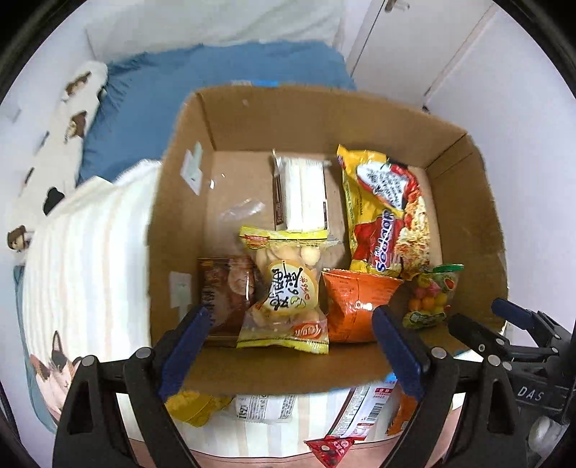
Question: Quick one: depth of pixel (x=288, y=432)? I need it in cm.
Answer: Somewhere near 19.9 cm.

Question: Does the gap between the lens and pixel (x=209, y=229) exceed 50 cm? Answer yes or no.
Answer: no

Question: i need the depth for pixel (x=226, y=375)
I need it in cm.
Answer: Around 13.4 cm.

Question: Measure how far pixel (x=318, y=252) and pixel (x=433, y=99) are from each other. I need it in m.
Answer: Around 2.168 m, point to point.

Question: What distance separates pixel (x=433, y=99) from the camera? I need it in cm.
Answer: Estimated at 134.5 cm.

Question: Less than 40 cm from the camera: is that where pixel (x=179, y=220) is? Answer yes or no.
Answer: yes

